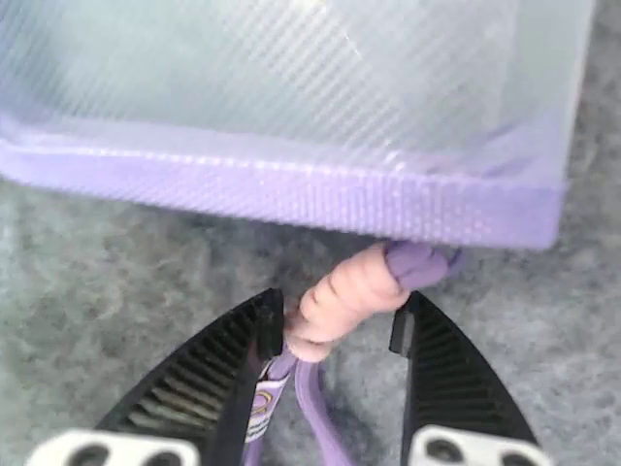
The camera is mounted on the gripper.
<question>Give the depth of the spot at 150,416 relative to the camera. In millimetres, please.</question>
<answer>roughly 81 millimetres</answer>
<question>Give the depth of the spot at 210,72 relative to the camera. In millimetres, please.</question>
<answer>roughly 102 millimetres</answer>
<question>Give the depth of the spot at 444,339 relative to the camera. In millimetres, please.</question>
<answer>roughly 104 millimetres</answer>
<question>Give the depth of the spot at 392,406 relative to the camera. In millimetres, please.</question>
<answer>roughly 133 millimetres</answer>
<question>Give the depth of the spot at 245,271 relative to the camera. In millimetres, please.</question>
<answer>roughly 119 millimetres</answer>
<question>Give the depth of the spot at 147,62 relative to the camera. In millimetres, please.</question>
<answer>roughly 102 millimetres</answer>
